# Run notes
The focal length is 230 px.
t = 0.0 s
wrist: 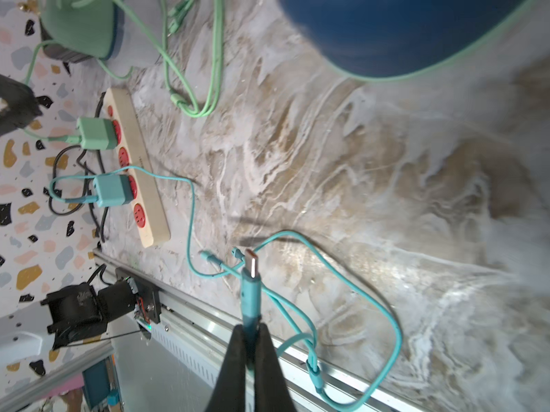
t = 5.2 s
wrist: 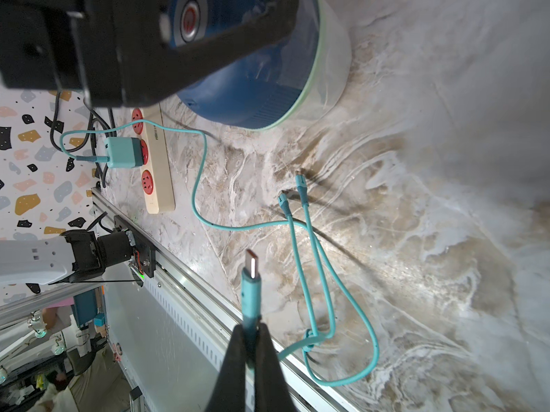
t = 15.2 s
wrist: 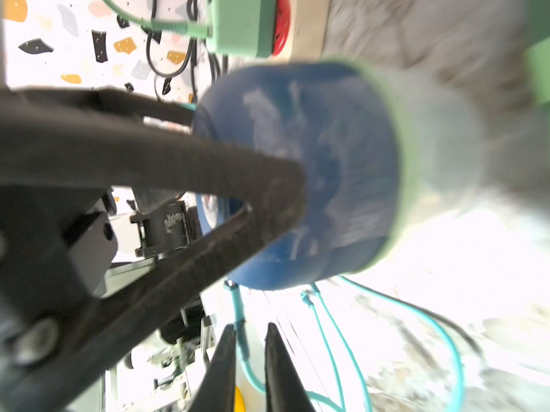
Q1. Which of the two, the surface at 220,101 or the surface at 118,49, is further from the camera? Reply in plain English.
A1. In terms of distance to the camera, between the surface at 220,101 and the surface at 118,49 the larger belongs to the surface at 118,49.

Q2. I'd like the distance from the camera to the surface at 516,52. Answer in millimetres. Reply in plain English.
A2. The range from the camera to the surface at 516,52 is 100 millimeters.

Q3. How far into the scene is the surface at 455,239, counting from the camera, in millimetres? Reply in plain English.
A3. The surface at 455,239 is at a depth of 128 millimeters.

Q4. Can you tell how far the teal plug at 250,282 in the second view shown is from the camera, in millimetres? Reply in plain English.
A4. In camera coordinates, the teal plug at 250,282 in the second view shown has a depth of 81 millimeters.

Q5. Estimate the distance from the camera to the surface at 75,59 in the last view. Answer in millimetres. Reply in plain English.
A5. The range from the camera to the surface at 75,59 in the last view is 409 millimeters.

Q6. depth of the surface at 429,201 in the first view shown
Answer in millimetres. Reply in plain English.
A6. The distance between the lens and the surface at 429,201 in the first view shown is 154 millimeters.

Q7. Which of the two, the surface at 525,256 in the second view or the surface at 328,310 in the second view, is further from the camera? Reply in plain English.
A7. Comparing the surface at 328,310 in the second view and the surface at 525,256 in the second view, the more distant object is the surface at 328,310 in the second view.

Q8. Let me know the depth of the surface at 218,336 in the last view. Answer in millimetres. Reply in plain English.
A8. The distance between the lens and the surface at 218,336 in the last view is 679 millimeters.

